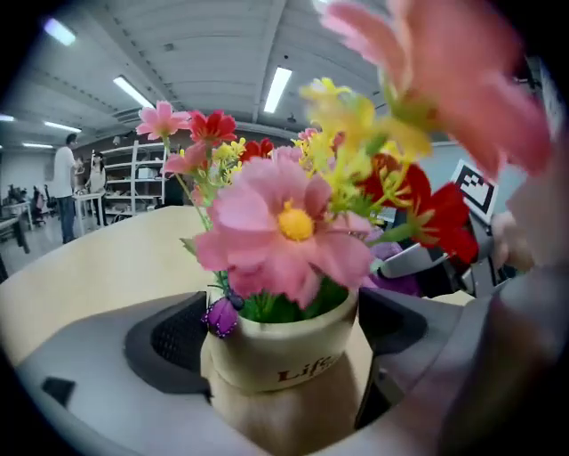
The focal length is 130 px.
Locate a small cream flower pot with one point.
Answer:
(280, 357)

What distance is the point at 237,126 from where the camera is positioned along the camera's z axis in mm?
3018
